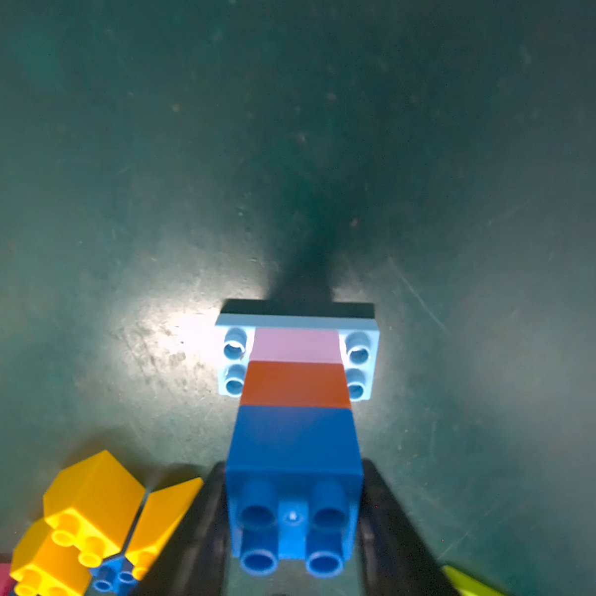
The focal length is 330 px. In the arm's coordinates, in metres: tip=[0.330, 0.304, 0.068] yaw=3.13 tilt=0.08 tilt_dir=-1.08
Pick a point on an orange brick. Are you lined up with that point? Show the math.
Orange brick: pixel (279, 383)
Going straight down, the gripper lands at: (283, 484)
Gap right in the picture ≈ -0.002 m
Gap up in the picture ≈ 0.020 m
Picture right, in the arm's axes = (cos(yaw), sin(yaw)) = (cos(3.13), sin(3.13)) = (-1.000, 0.012)
Picture up, in the arm's axes = (-sin(yaw), cos(yaw)) = (-0.012, -1.000)
Move = gap right × picture right + gap up × picture up = -0.002 × (-1.000, 0.012) + 0.020 × (-0.012, -1.000) = (0.002, -0.020) m
New position = tip + move = (0.330, 0.304) + (0.002, -0.020) = (0.332, 0.284) m
Distance to move = √(0.002² + (-0.020)²) = 0.02010 m
Lined up (within 0.02 m)? 0.02010 ≥ 0.02, so no
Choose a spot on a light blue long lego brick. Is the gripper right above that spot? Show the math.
Light blue long lego brick: pixel (358, 332)
Going straight down, the gripper lands at: (283, 484)
Gap right in the picture ≈ 0.027 m
Gap up in the picture ≈ 0.022 m
Picture right, in the arm's axes = (cos(yaw), sin(yaw)) = (cos(3.13), sin(3.13)) = (-1.000, 0.012)
Picture up, in the arm's axes = (-sin(yaw), cos(yaw)) = (-0.012, -1.000)
Move = gap right × picture right + gap up × picture up = 0.027 × (-1.000, 0.012) + 0.022 × (-0.012, -1.000) = (-0.027, -0.022) m
New position = tip + move = (0.330, 0.304) + (-0.027, -0.022) = (0.303, 0.282) m
Distance to move = √((-0.027)² + (-0.022)²) = 0.035 m
Lined up (within 0.02 m)? 0.035 ≥ 0.02, so no
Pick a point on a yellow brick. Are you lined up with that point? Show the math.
Yellow brick: pixel (94, 495)
Going straight down, the gripper lands at: (283, 484)
Gap right in the picture ≈ -0.088 m
Gap up in the picture ≈ -0.057 m
Picture right, in the arm's axes = (cos(yaw), sin(yaw)) = (cos(3.13), sin(3.13)) = (-1.000, 0.012)
Picture up, in the arm's axes = (-sin(yaw), cos(yaw)) = (-0.012, -1.000)
Move = gap right × picture right + gap up × picture up = -0.088 × (-1.000, 0.012) + (-0.057) × (-0.012, -1.000) = (0.089, 0.056) m
New position = tip + move = (0.330, 0.304) + (0.089, 0.056) = (0.419, 0.360) m
Distance to move = √(0.089² + 0.056²) = 0.105 m
Lined up (within 0.02 m)? 0.105 ≥ 0.02, so no
